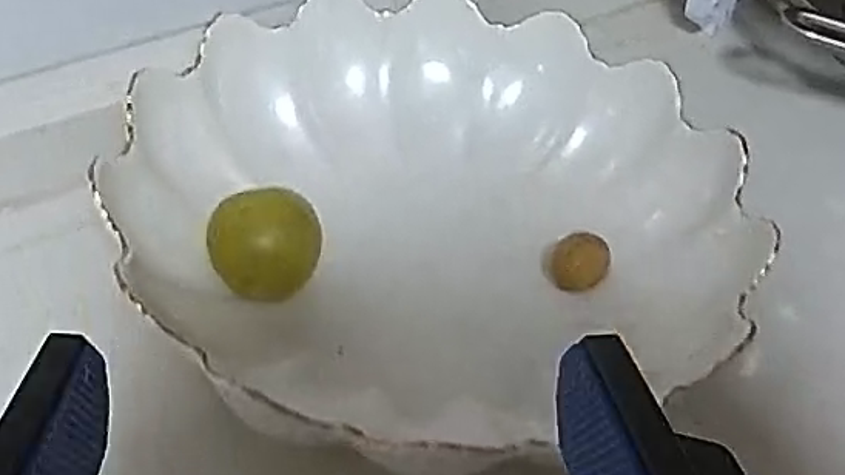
### When you look at this photo, can you tell me which of the two, the bowl or the green fruit at x=261, y=235, is positioned farther away from the camera that took it?
the bowl

### Tell me how wide the green fruit at x=261, y=235 is.
4.8 centimetres

### What's the spatial distance between the bowl at x=449, y=144 and the green fruit at x=261, y=235?
14.5 centimetres

